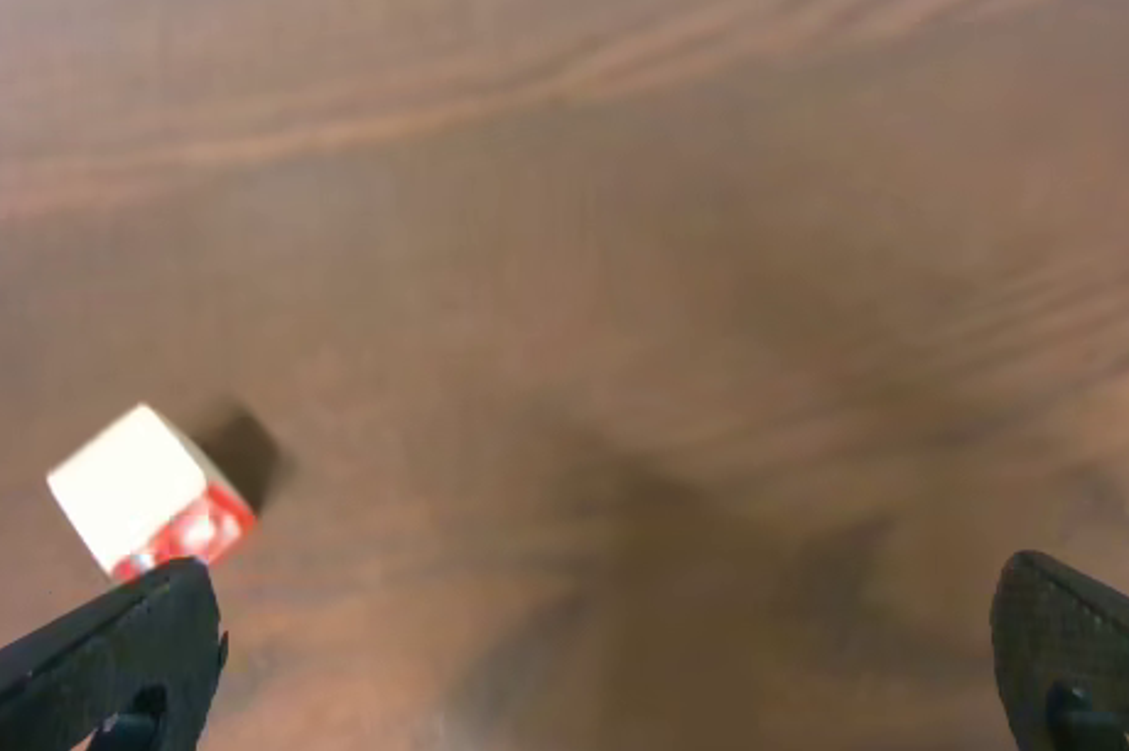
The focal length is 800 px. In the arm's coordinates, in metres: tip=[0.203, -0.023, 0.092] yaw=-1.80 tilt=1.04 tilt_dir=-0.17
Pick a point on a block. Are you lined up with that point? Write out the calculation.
Block: pixel (150, 501)
Where the gripper would land if lowered straight down: (641, 744)
Offset right in the picture ≈ -0.120 m
Offset up in the picture ≈ 0.050 m
Picture right, in the arm's axes = (cos(yaw), sin(yaw)) = (cos(-1.80), sin(-1.80)) = (-0.227, -0.974)
Picture up, in the arm's axes = (-sin(yaw), cos(yaw)) = (0.974, -0.227)
Move = offset right · picture right + offset up · picture up = -0.120 · (-0.227, -0.974) + 0.050 · (0.974, -0.227) = (0.076, 0.106) m
Goal = tip + move = (0.203, -0.023) + (0.076, 0.106) = (0.279, 0.083) m
Distance to move = √(0.076² + 0.106²) = 0.130 m
Lined up (within 0.02 m)? 0.130 ≥ 0.02, so no
